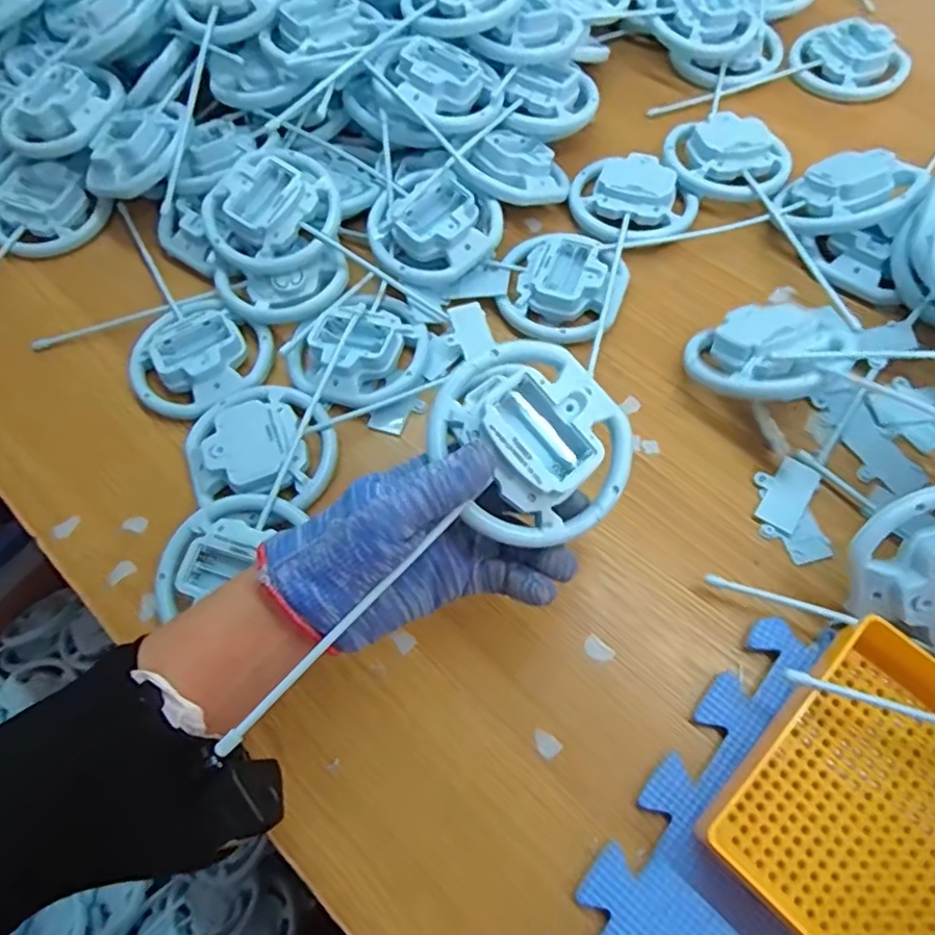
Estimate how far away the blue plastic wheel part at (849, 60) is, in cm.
59.5
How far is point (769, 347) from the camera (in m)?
0.401
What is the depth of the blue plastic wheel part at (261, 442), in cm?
42.3
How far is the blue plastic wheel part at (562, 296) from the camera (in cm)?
47.9
